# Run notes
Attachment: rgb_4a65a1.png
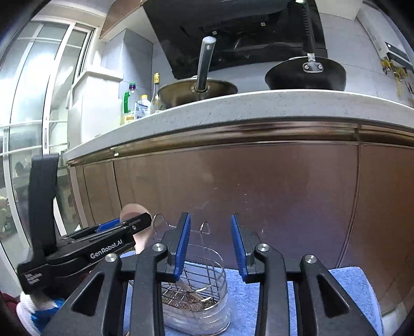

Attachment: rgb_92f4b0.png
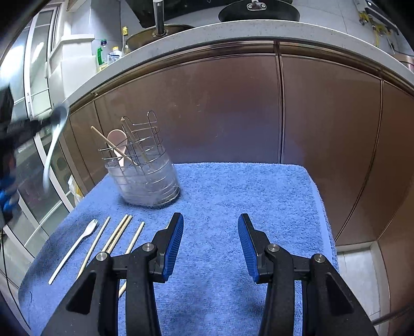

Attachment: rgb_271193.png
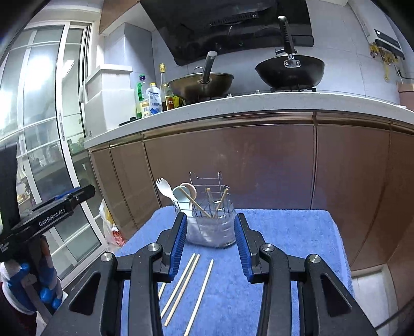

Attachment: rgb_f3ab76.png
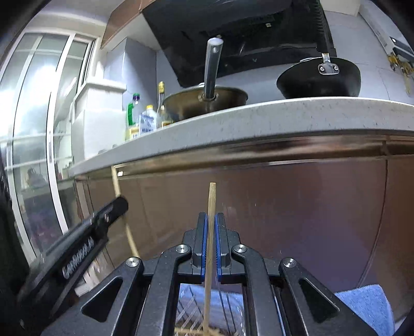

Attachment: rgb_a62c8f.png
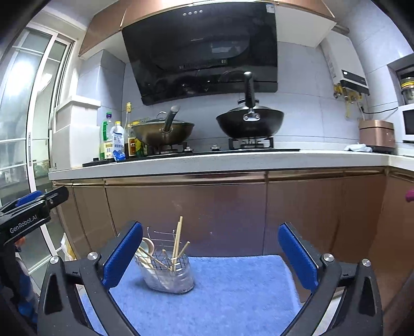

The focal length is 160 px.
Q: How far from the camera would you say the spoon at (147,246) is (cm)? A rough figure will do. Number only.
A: 36
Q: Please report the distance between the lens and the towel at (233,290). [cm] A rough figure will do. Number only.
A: 34
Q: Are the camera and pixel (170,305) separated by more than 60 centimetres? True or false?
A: False.
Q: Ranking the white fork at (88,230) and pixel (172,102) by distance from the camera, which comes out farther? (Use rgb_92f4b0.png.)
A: pixel (172,102)
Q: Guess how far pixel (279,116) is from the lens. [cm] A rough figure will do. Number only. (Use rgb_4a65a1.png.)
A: 21
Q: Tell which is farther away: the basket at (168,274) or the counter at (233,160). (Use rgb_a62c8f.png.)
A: counter
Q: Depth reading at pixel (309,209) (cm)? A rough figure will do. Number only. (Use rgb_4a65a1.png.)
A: 23
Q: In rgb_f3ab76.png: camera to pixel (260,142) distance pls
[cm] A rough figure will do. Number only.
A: 20
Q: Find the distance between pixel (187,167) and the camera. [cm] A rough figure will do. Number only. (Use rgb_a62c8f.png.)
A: 44
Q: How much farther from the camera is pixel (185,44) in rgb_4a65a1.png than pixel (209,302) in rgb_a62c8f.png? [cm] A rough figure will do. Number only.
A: 33
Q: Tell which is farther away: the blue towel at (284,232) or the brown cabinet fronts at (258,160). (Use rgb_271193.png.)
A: brown cabinet fronts
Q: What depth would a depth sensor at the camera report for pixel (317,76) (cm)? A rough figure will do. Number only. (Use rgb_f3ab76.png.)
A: 28
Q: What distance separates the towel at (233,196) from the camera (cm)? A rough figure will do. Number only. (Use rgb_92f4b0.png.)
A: 29
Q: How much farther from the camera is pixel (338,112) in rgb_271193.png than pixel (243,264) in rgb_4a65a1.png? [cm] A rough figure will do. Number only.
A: 21
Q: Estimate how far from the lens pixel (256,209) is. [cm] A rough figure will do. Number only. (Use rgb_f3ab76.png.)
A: 22
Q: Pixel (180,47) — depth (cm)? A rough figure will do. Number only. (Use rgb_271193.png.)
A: 75
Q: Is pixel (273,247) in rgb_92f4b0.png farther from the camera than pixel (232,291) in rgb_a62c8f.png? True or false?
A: False.
